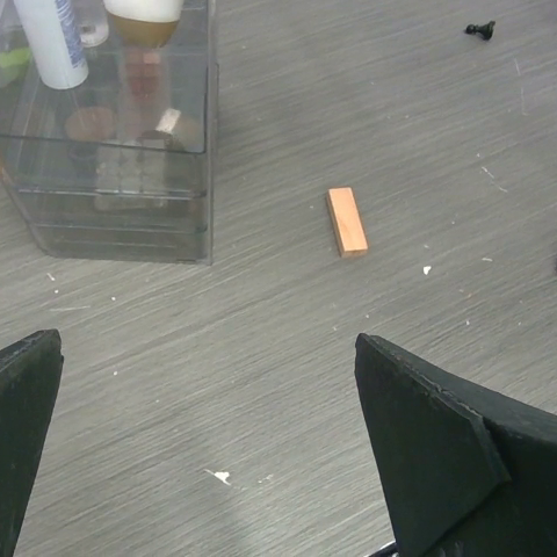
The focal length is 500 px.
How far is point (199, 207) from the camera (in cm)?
41.0
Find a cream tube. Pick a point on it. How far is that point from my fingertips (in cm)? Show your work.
Where the fingertips would meet: pixel (207, 342), depth ≈ 14.9 cm
Cream tube: pixel (40, 23), depth ≈ 38.8 cm
Forward = object depth − fingertip depth = 38.8 − 14.9 = 23.9 cm
Right of the fingertips ≈ -13.5 cm
Down from the fingertips ≈ -21.9 cm
Straight-line distance = √(forward² + right² + down²) = √(23.9² + (-13.5)² + (-21.9)²) = 35.1 cm
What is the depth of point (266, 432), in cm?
42.4
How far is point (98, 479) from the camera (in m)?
0.406
